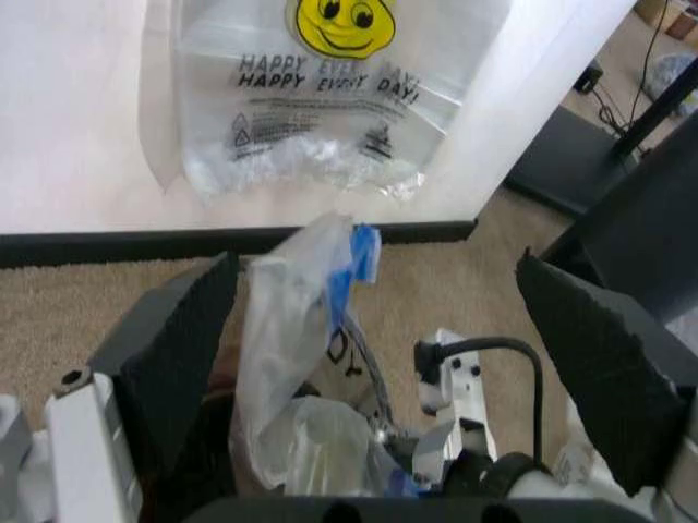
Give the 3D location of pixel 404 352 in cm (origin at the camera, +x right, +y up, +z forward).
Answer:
(10.6, -12.7, 67.1)

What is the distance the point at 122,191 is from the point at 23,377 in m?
0.21

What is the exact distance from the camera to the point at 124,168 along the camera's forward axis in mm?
446

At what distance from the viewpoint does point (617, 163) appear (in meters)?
1.31

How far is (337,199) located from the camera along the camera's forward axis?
62.7cm

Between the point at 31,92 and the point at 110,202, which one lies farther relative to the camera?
the point at 110,202

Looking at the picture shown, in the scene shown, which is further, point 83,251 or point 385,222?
point 385,222

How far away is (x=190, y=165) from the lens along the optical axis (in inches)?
14.89

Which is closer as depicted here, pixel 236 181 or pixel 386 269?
pixel 236 181

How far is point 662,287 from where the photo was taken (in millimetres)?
655

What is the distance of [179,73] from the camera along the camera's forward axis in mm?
317

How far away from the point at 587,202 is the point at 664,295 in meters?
0.50

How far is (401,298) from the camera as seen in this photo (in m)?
0.73

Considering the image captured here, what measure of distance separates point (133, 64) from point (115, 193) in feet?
0.51

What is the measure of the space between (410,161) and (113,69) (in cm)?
35.8

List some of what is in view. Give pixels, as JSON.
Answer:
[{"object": "bag", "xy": [290, 361]}]

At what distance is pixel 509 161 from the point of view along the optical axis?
2.390ft

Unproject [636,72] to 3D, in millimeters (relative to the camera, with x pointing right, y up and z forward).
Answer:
(1685, 837, 2064)
